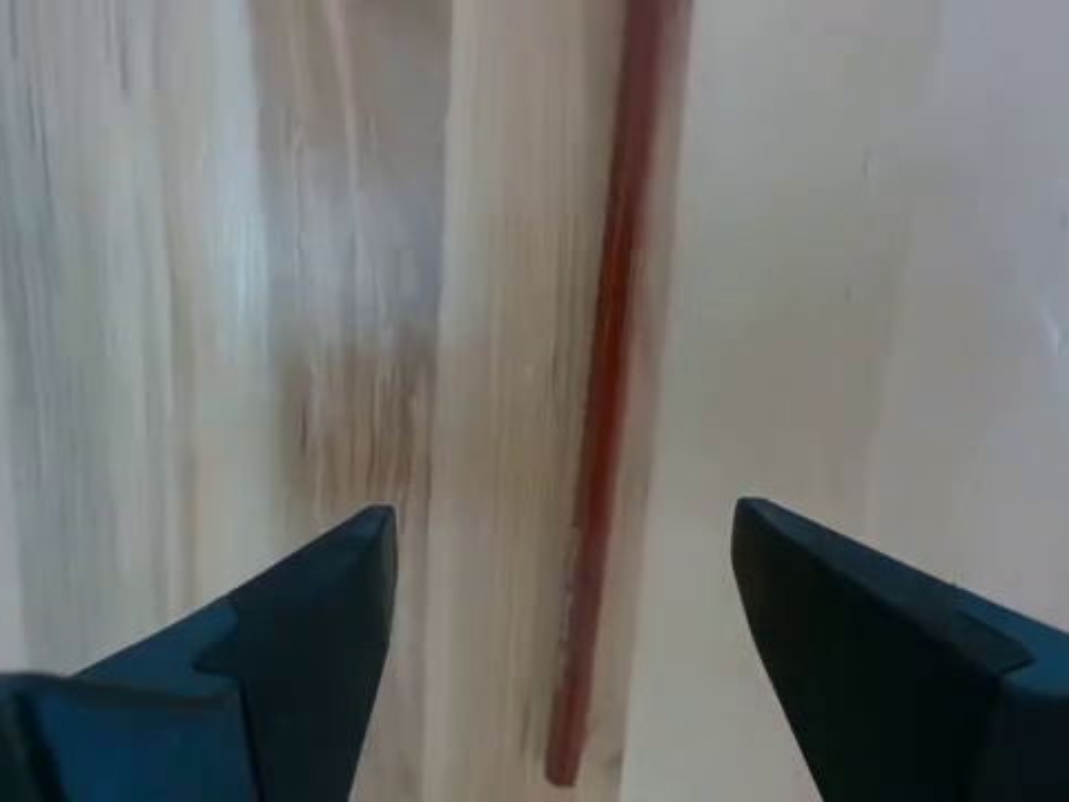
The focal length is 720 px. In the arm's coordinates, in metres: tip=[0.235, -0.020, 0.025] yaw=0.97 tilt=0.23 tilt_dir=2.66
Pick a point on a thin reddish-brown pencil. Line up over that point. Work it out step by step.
Thin reddish-brown pencil: pixel (611, 382)
Where the gripper would land: (551, 481)
Gap right in the picture: about 0.012 m
Gap up in the picture: about 0.020 m
Picture right, in the arm's axes = (cos(yaw), sin(yaw)) = (cos(0.97), sin(0.97)) = (0.565, 0.825)
Picture up, in the arm's axes = (-sin(yaw), cos(yaw)) = (-0.825, 0.565)
Move = gap right * picture right + gap up * picture up = 0.012 * (0.565, 0.825) + 0.020 * (-0.825, 0.565) = (-0.010, 0.021) m
New position = tip + move = (0.235, -0.020) + (-0.010, 0.021) = (0.225, 0.001) m
Distance to move = sqrt((-0.010)^2 + 0.021^2) = 0.023 m
Already lined up (within 0.02 m)? 0.023 >= 0.02, so no
